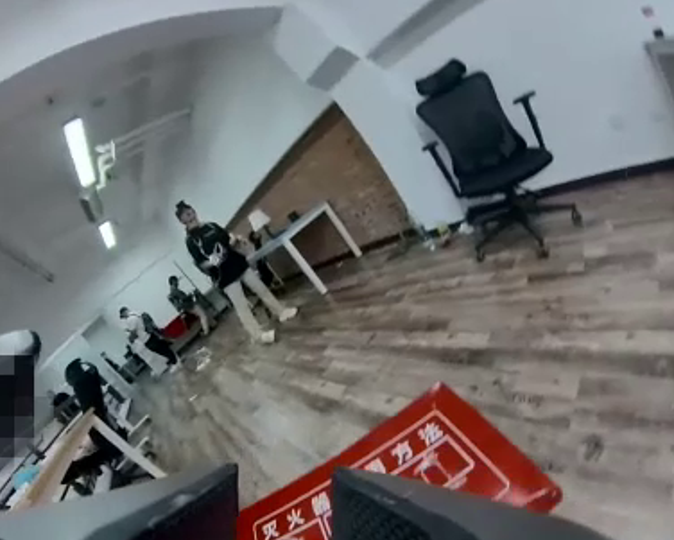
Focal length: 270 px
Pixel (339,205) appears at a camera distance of 3.05 metres.
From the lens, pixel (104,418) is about 1.34 metres away.
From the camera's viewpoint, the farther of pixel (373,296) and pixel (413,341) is pixel (373,296).
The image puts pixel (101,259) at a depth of 4.64 metres.
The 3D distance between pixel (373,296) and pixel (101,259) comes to 5.94 metres.
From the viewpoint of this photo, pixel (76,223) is 3.61 metres away.
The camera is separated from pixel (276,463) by 1.03 metres.
